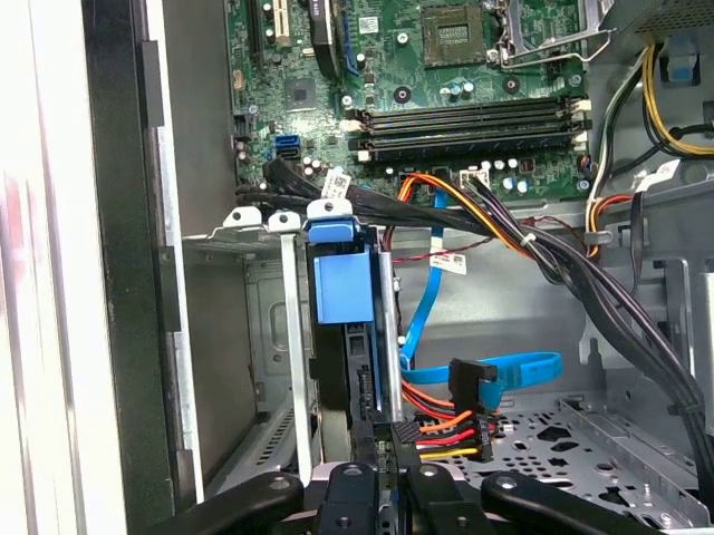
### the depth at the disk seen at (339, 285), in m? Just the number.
0.170

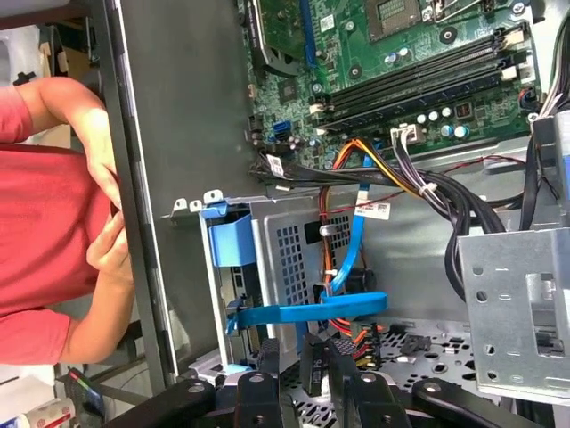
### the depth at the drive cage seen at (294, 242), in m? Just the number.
0.246

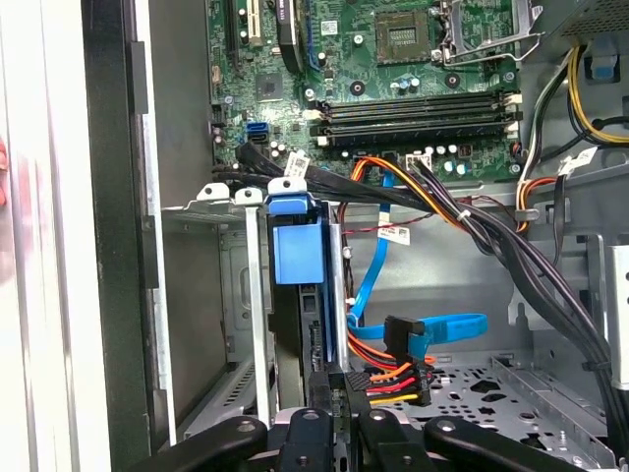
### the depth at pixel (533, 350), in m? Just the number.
0.314

